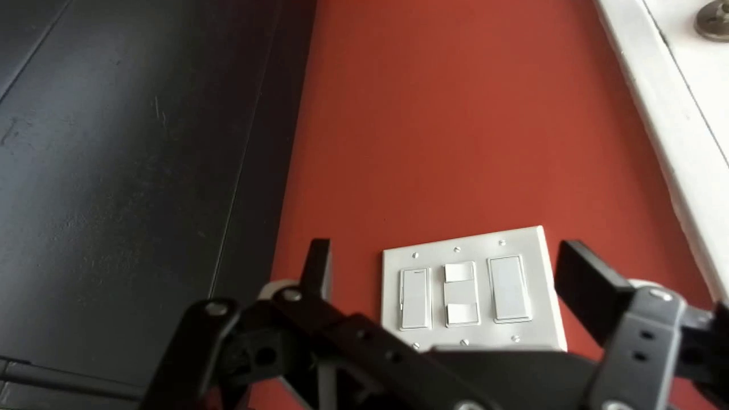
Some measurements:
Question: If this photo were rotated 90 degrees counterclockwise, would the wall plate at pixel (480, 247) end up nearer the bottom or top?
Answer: Top.

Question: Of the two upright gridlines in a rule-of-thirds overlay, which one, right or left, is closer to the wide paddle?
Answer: Right.

